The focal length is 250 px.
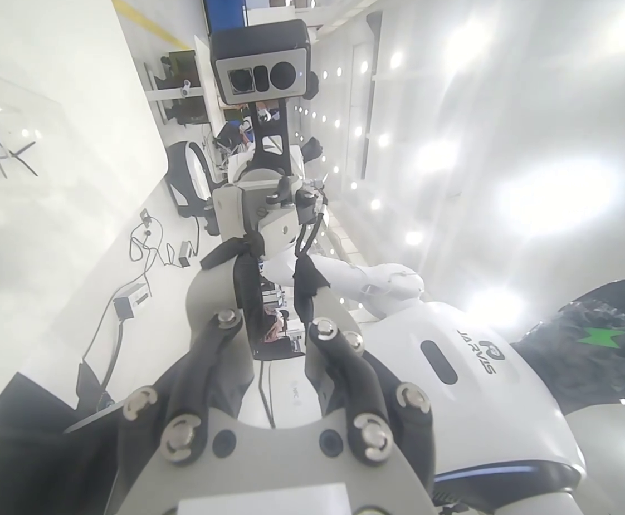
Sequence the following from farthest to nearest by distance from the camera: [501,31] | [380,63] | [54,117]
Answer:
[380,63]
[501,31]
[54,117]

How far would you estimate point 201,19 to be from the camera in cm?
454.2

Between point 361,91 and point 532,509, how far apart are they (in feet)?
21.380

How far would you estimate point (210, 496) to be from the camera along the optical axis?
0.156 feet

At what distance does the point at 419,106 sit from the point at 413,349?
493.1cm

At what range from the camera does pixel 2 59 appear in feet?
0.763

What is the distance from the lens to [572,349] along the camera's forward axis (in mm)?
465

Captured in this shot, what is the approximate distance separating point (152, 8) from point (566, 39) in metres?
4.276

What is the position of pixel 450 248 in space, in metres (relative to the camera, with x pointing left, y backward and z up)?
(-2.137, -4.258, 0.121)

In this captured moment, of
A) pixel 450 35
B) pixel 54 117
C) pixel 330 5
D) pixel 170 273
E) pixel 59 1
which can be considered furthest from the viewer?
pixel 330 5

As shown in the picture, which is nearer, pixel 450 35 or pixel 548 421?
pixel 548 421

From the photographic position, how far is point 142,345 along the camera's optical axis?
1.460 m

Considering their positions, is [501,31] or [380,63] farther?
[380,63]

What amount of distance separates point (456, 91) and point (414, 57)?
1070 mm

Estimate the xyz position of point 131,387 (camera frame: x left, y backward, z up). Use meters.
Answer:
(1.059, -1.296, -0.760)

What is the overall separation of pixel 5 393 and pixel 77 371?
0.179 meters

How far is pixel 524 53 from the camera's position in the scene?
309.5 cm

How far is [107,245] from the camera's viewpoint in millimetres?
351

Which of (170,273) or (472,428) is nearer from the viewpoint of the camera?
(472,428)

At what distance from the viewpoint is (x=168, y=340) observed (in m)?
1.808

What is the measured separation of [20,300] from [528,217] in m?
4.196

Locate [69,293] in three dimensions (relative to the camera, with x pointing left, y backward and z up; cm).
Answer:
(29.8, -26.9, -4.5)

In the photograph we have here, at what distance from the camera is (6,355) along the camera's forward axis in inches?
7.50
